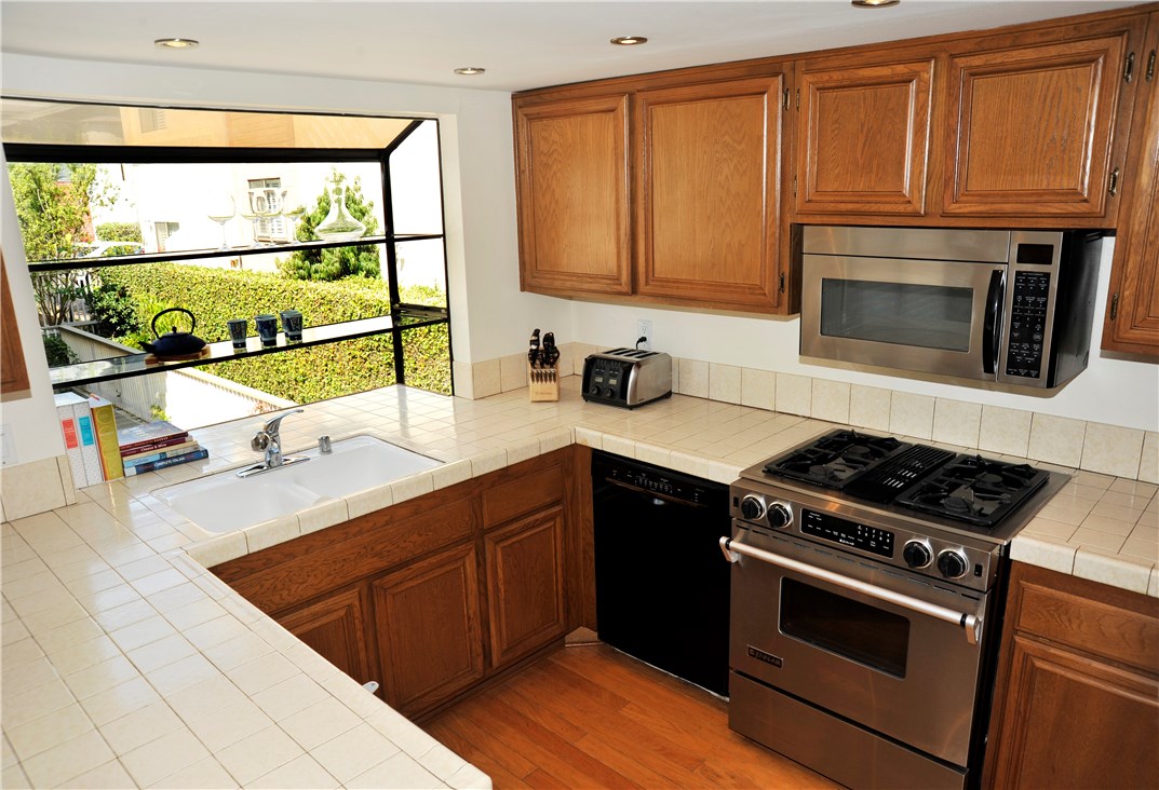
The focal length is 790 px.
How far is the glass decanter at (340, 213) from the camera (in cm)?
313.9
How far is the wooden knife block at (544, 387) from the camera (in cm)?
327.7
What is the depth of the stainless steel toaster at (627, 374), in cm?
319.1
